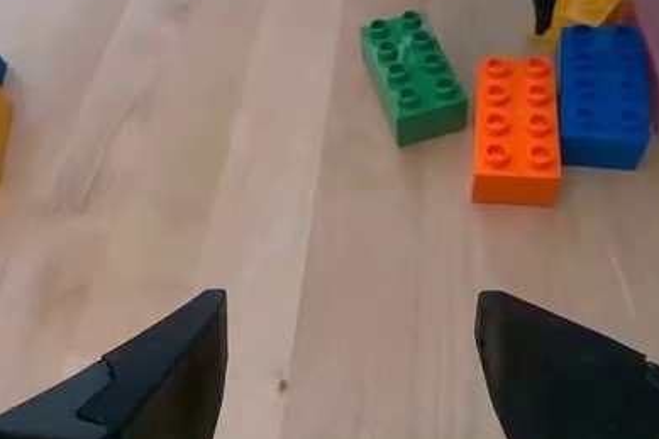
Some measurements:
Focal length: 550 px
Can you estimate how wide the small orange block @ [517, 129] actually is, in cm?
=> 3.2 centimetres
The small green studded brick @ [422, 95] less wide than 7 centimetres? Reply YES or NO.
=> YES
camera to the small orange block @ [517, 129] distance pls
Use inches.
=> 8.6 inches
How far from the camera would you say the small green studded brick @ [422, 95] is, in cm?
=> 23.8 centimetres
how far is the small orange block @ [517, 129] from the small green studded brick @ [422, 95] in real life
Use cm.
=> 4.3 centimetres
